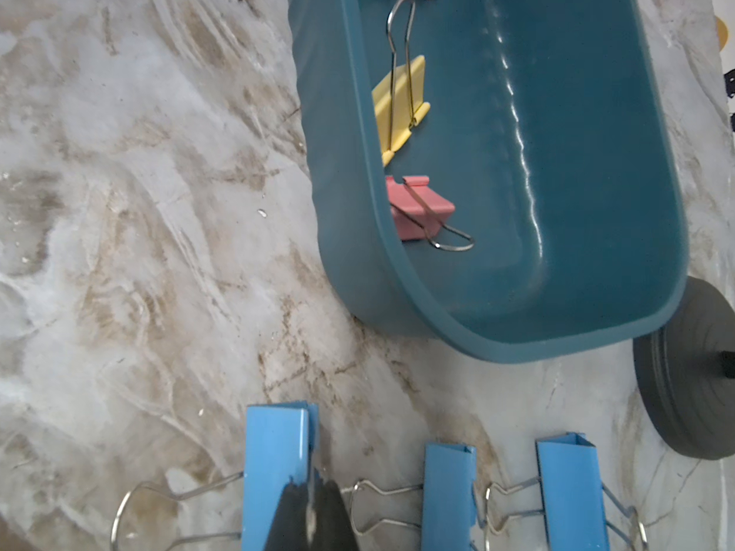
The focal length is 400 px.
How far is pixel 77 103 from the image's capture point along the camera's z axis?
13.0 cm

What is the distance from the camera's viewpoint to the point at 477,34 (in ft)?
0.807

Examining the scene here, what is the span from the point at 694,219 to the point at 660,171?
196 millimetres

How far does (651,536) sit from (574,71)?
9.92 inches

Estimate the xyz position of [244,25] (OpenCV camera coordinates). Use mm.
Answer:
(-56, -104, 170)

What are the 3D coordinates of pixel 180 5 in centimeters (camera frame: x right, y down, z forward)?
(-7.9, -10.5, 15.6)

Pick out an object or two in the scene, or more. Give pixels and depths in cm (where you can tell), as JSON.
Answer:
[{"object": "blue binder clip", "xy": [276, 459]}, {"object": "freed clips", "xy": [446, 513], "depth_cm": 16.8}]

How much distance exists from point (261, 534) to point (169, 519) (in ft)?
0.167

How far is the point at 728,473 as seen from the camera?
315 millimetres

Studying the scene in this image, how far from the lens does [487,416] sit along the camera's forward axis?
0.682ft

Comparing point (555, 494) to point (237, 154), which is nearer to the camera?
point (237, 154)

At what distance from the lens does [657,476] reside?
0.892 feet

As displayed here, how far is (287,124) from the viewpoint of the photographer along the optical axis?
0.174m

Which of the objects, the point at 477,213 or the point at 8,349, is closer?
the point at 8,349

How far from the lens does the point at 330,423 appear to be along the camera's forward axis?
0.162 m

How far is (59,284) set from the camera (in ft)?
0.390

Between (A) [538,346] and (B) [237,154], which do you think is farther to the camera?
(B) [237,154]

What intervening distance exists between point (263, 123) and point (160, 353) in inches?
3.90
